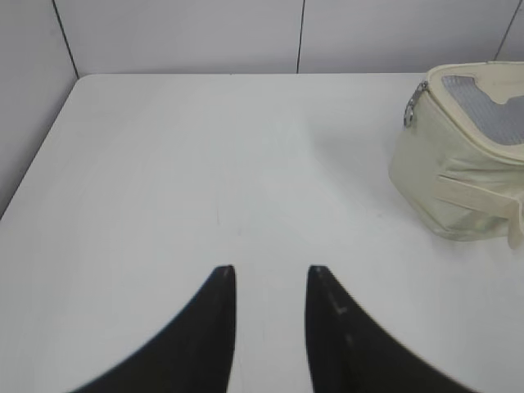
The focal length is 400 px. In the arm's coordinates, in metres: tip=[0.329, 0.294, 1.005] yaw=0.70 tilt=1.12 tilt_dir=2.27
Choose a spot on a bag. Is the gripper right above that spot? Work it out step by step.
Bag: pixel (459, 173)
Going straight down, the gripper lands: below the image
Gap right in the image ≈ 0.189 m
Gap up in the image ≈ 0.225 m
Image right, in the arm's axes = (cos(yaw), sin(yaw)) = (cos(0.70), sin(0.70)) = (0.765, 0.644)
Image up, in the arm's axes = (-sin(yaw), cos(yaw)) = (-0.644, 0.765)
Move = gap right · image right + gap up · image up = 0.189 · (0.765, 0.644) + 0.225 · (-0.644, 0.765) = (0.000, 0.294) m
New position = tip + move = (0.329, 0.294) + (0.000, 0.294) = (0.329, 0.588) m
Distance to move = √(0.000² + 0.294²) = 0.294 m
Lined up (within 0.02 m)? 0.294 ≥ 0.02, so no
